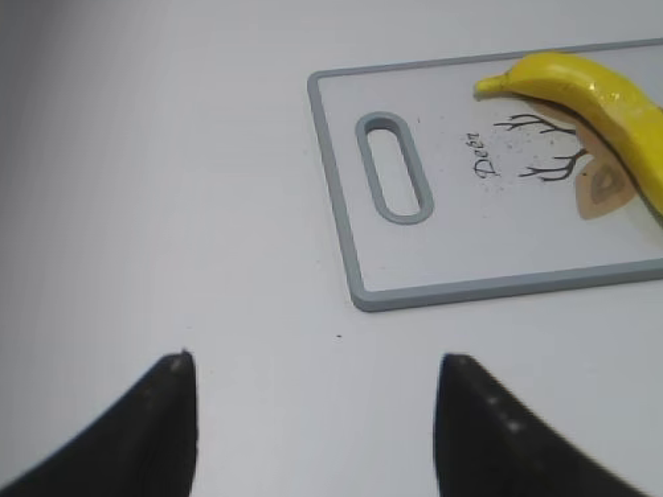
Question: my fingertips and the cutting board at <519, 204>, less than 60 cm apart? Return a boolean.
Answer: True

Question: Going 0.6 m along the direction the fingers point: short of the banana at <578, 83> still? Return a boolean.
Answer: False

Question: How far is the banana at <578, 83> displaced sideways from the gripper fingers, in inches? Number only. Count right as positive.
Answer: 7.6

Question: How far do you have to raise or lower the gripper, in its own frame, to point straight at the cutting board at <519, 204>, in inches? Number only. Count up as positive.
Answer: -2.5

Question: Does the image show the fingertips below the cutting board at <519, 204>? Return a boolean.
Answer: True

